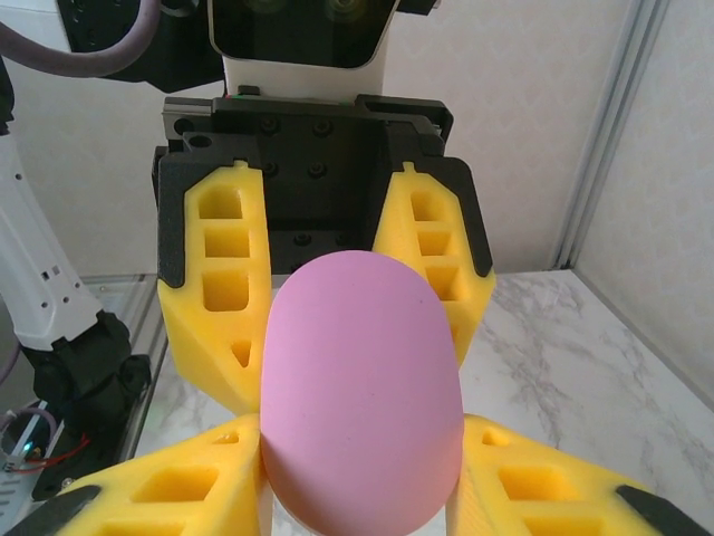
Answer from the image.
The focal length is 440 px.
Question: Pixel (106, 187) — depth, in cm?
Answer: 67.5 cm.

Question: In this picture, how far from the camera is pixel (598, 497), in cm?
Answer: 6.0 cm.

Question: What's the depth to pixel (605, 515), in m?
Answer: 0.056 m.

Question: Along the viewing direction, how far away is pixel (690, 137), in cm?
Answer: 59.9 cm.

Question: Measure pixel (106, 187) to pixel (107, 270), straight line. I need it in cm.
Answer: 16.0 cm.

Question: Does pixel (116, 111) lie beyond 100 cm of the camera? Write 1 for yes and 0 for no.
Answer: 0

